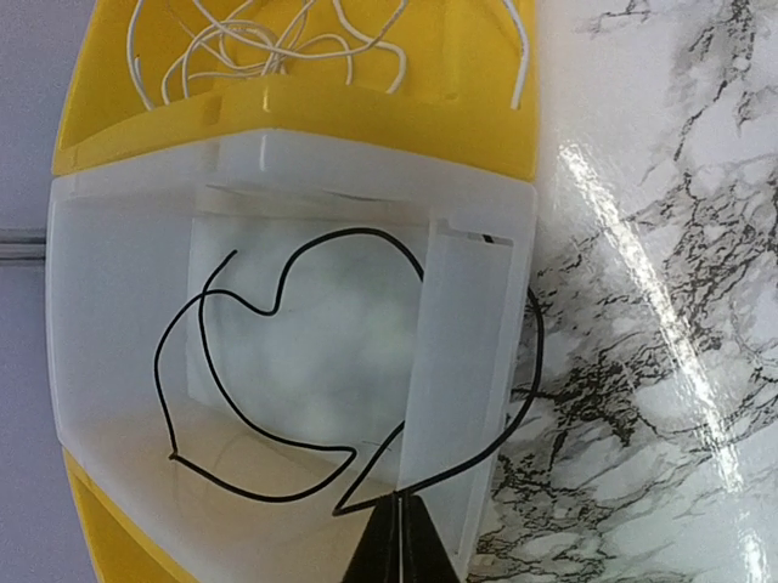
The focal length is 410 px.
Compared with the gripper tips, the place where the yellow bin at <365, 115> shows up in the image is higher.
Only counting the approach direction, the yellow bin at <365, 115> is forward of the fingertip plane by 2.0 cm.
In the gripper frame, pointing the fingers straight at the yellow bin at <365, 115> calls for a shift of 0.7 cm left and 8.9 cm up.
